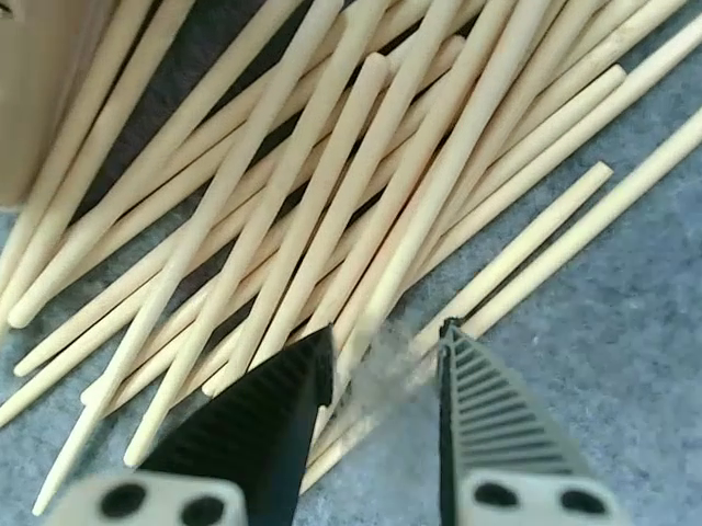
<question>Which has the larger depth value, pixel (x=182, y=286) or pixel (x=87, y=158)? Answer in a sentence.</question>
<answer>I think pixel (x=182, y=286).</answer>
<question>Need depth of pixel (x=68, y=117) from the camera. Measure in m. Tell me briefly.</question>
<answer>Close to 0.121 meters.</answer>
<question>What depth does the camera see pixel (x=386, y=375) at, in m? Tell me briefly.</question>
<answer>About 0.151 meters from the camera.</answer>
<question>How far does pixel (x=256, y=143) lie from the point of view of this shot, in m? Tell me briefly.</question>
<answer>Roughly 0.122 meters from the viewpoint.</answer>
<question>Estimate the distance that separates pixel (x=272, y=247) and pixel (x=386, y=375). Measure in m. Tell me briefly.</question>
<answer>Estimated: 0.053 meters.</answer>
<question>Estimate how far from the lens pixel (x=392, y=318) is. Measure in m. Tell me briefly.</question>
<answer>Roughly 0.144 meters from the viewpoint.</answer>
